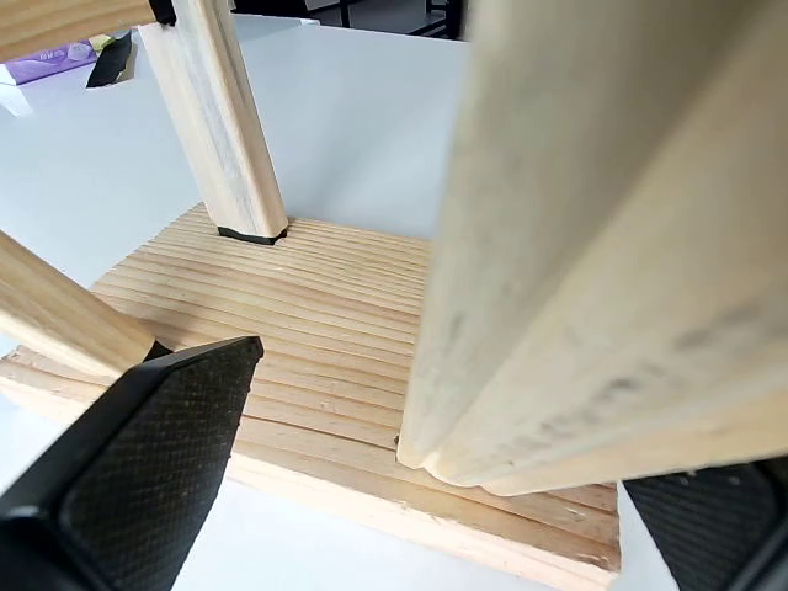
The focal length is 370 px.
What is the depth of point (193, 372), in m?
0.071
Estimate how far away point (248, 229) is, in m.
0.209
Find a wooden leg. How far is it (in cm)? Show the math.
Location: (56, 317)
Endpoints: (36, 350), (78, 286)
Apparent span = √((78 − 36)² + (350 − 286)²) = 77 px
Physical span ≈ 2.7 cm
Depth = focal length × physical span / apparent span = 370 × 2.7 / 77 = 13.0 cm
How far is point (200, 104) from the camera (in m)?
0.166
